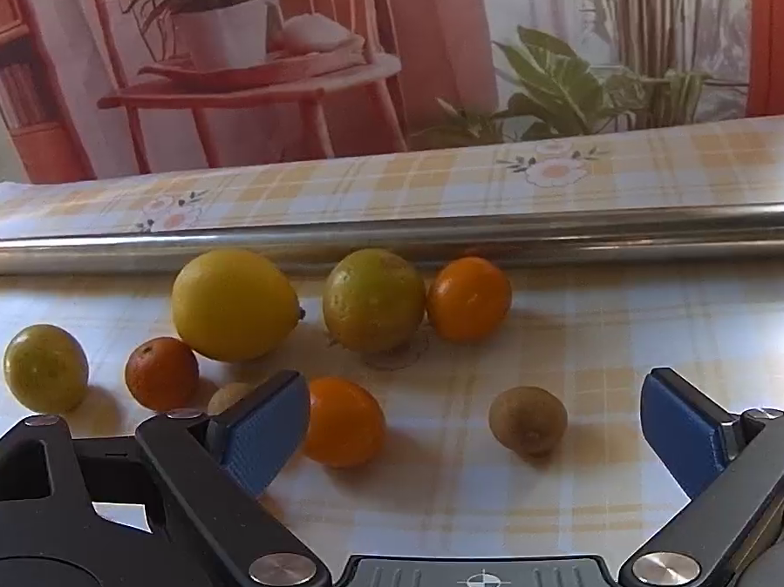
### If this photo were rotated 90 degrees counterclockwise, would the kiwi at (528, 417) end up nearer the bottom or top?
top

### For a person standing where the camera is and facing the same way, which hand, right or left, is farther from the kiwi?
left

